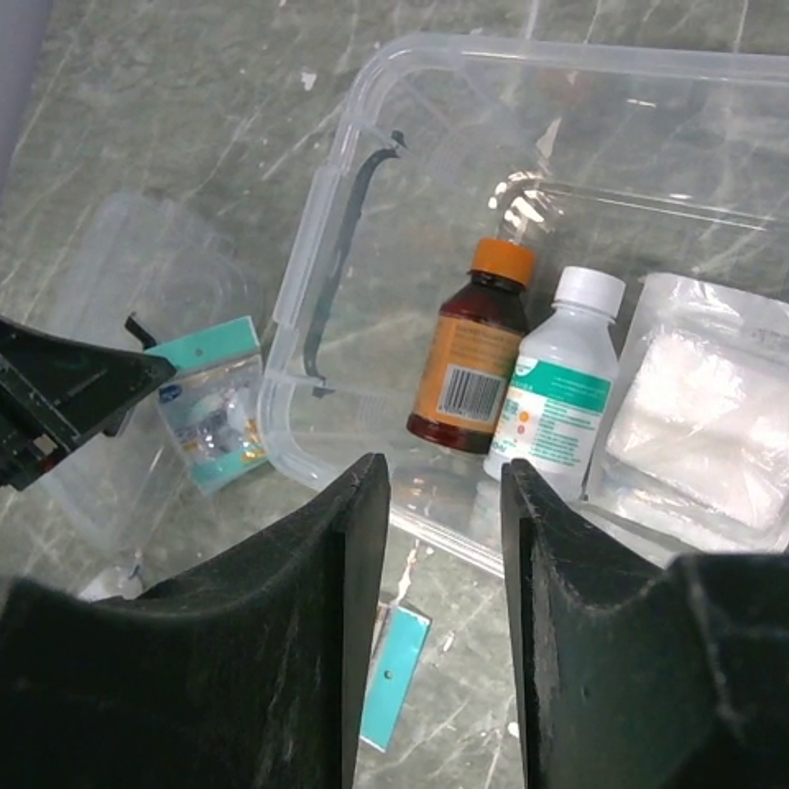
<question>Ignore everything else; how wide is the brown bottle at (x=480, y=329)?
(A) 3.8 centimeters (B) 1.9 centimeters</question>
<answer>A</answer>
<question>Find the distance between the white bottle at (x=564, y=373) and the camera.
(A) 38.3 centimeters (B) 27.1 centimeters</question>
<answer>B</answer>
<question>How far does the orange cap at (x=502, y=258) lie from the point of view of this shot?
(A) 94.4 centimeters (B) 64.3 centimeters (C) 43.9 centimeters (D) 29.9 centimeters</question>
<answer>D</answer>
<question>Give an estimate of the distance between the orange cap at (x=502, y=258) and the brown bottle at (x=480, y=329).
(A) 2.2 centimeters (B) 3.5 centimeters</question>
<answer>B</answer>
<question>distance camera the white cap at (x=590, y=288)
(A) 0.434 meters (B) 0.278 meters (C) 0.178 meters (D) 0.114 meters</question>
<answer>B</answer>
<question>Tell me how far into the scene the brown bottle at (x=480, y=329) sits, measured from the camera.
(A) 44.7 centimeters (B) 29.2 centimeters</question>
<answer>B</answer>
